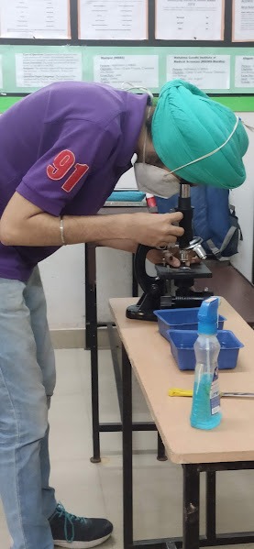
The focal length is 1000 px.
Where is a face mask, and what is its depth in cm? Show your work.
Pixel: (155, 177)
Endpoints: (149, 109), (168, 197)
Size in the image = sqrt((168 - 149)^2 + (197 - 109)^2) = 90 px
Real size: about 21.3 cm
Distance = focal length * real size / size in the image = 1000 * 21.3 / 90 = 236.7 cm
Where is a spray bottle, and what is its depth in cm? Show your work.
Pixel: (206, 368)
Endpoints: (204, 428), (210, 297)
Size in the image = sqrt((210 - 204)^2 + (428 - 297)^2) = 131 px
Real size: about 25.3 cm
Distance = focal length * real size / size in the image = 1000 * 25.3 / 131 = 193.1 cm
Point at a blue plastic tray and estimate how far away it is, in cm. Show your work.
Pixel: (188, 351)
Endpoints: (171, 345), (238, 351)
Size in the image = sqrt((238 - 171)^2 + (351 - 345)^2) = 67 px
Real size: about 15.0 cm
Distance = focal length * real size / size in the image = 1000 * 15.0 / 67 = 223.9 cm
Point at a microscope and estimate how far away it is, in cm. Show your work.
Pixel: (171, 277)
Endpoints: (153, 319), (188, 183)
Size in the image = sqrt((188 - 153)^2 + (319 - 183)^2) = 140 px
Real size: about 36.0 cm
Distance = focal length * real size / size in the image = 1000 * 36.0 / 140 = 257.1 cm
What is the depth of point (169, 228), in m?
2.292
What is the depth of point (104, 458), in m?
3.268
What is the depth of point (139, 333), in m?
2.455
